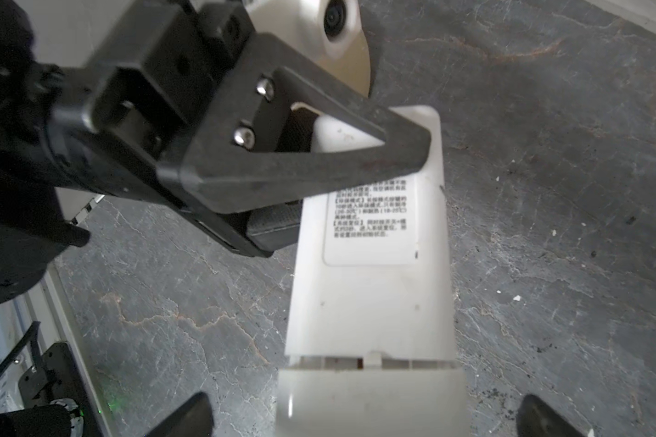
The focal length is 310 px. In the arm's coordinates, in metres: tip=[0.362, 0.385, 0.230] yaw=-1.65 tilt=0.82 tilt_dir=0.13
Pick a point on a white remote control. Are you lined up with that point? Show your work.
White remote control: at (369, 271)
Spot straight below the gripper: (363, 408)
Offset right in the picture ≈ 0.003 m
Offset up in the picture ≈ 0.038 m
Picture right, in the arm's axes = (cos(yaw), sin(yaw)) = (cos(-1.65), sin(-1.65)) = (-0.079, -0.997)
Picture up, in the arm's axes = (-sin(yaw), cos(yaw)) = (0.997, -0.079)
Move = offset right × picture right + offset up × picture up = 0.003 × (-0.079, -0.997) + 0.038 × (0.997, -0.079) = (0.038, -0.006) m
New position = tip + move = (0.362, 0.385) + (0.038, -0.006) = (0.400, 0.379) m
Distance to move = √(0.038² + (-0.006)²) = 0.038 m
Lined up (within 0.02 m)? 0.038 ≥ 0.02, so no
